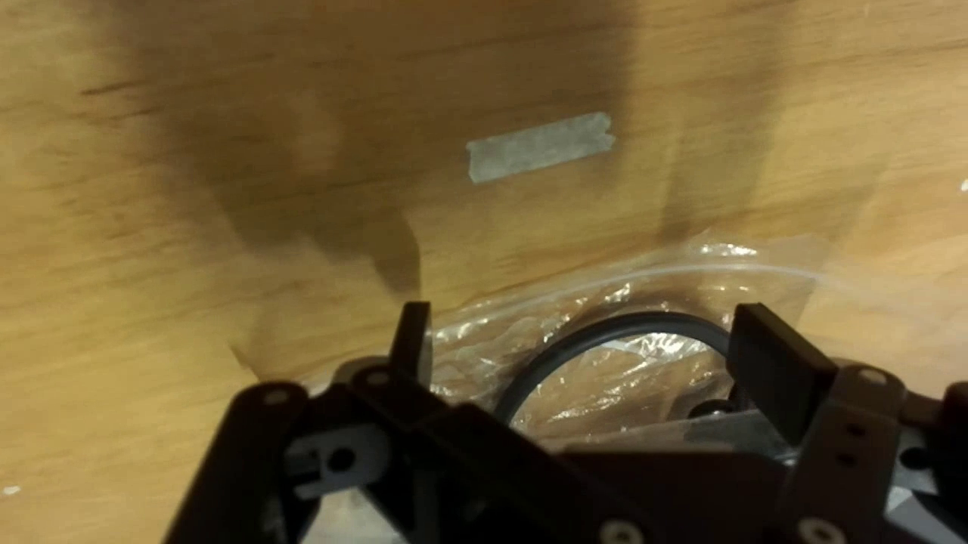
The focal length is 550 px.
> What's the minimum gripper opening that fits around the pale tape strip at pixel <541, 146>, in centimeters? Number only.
1.2
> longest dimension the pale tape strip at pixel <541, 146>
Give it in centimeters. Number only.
3.9
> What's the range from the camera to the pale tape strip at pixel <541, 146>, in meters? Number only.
0.148
